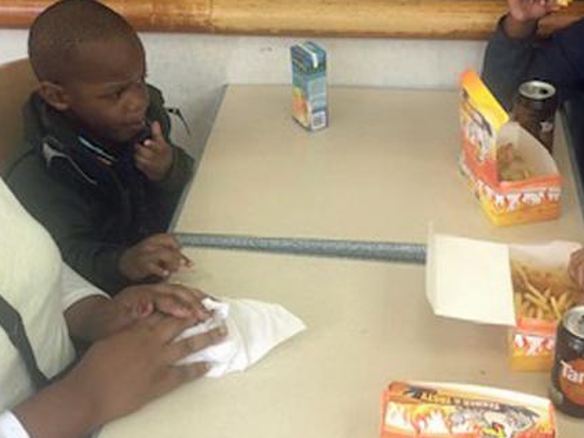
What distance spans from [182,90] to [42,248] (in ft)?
3.00

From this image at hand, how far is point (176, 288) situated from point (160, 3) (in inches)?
35.3

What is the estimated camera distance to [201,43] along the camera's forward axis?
2.13 meters

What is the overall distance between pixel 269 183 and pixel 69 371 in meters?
0.55

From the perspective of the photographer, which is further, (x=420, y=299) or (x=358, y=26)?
(x=358, y=26)

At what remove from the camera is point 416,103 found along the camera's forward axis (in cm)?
200

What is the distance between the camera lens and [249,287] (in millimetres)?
1441

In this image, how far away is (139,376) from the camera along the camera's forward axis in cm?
123

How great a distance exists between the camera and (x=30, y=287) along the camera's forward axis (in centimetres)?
131

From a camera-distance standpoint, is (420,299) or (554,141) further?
(554,141)

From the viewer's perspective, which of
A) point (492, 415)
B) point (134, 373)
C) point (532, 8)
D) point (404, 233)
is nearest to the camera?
point (492, 415)

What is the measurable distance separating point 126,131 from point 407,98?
0.62m

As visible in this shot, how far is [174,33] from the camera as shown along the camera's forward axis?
83.4 inches

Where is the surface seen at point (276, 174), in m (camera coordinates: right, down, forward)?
(-0.03, -0.08, 1.73)

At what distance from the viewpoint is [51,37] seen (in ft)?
5.52

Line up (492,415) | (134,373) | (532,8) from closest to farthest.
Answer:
(492,415), (134,373), (532,8)

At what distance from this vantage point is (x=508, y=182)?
60.0 inches

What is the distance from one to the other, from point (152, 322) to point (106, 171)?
0.52 meters

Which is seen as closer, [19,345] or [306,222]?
[19,345]

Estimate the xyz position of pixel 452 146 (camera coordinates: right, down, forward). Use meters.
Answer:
(0.31, -0.14, 1.81)

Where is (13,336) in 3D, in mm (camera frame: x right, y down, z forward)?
(-343, 146, 1195)

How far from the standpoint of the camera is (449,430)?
104 cm

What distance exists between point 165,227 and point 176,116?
14.5 inches
